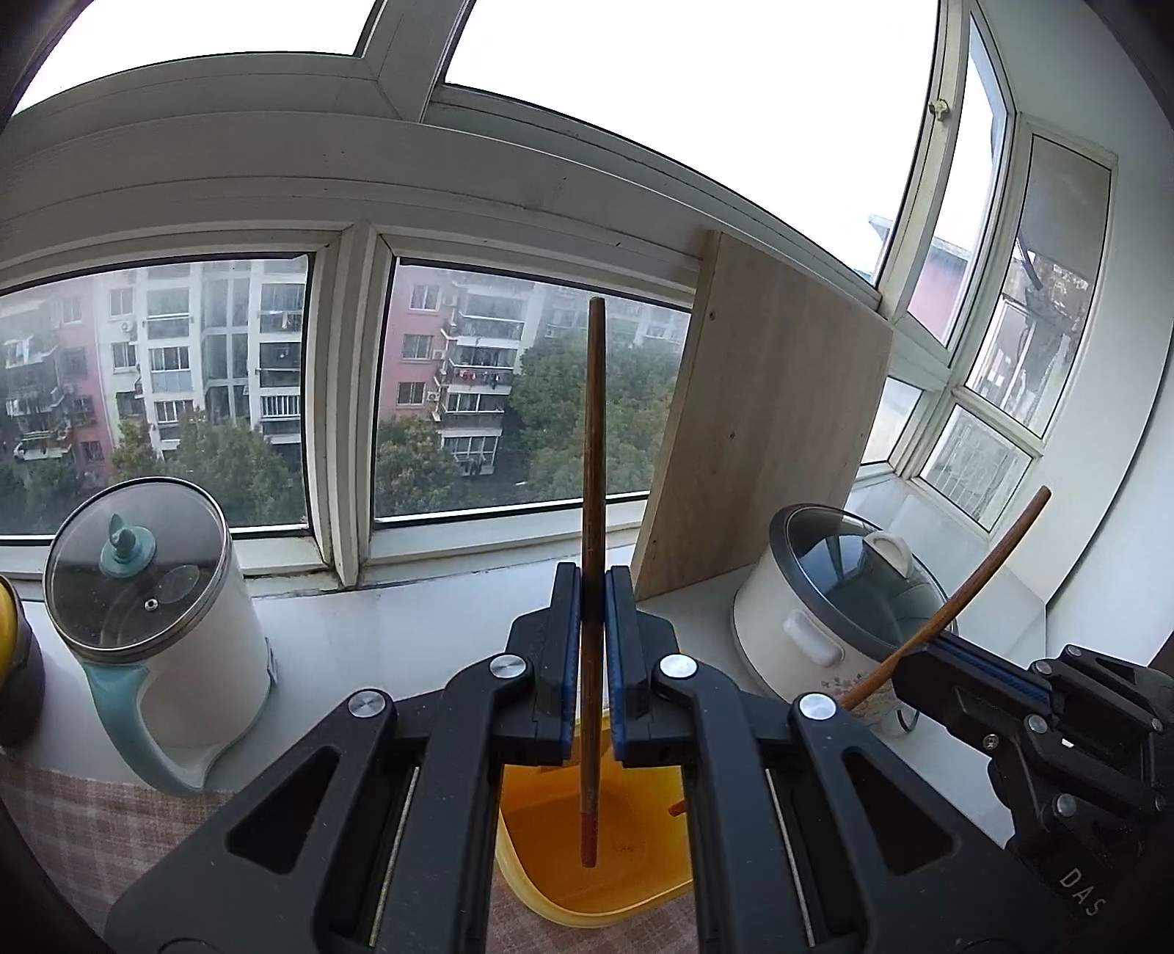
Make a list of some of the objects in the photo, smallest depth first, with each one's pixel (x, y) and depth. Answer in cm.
- white slow cooker: [831, 594], 37.6 cm
- wooden board: [779, 386], 51.0 cm

